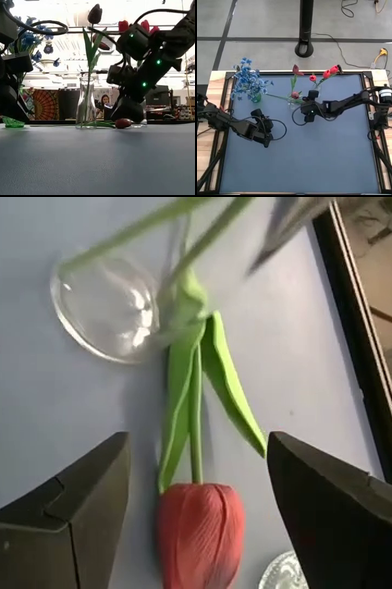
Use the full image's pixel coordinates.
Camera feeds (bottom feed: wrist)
how far should the hand go to the side and up or down to be in front of the red tulip at (200, 520)
Roughly is fine. Say it as you would aloud.
left: zero centimetres, then down: three centimetres

